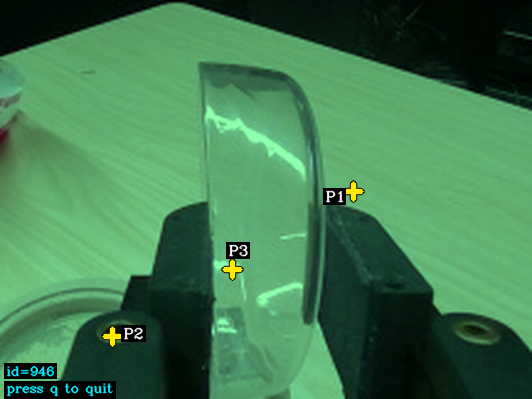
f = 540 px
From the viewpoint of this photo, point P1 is 15 inches away.
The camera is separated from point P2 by 3 inches.
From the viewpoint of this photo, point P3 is 4 inches away.
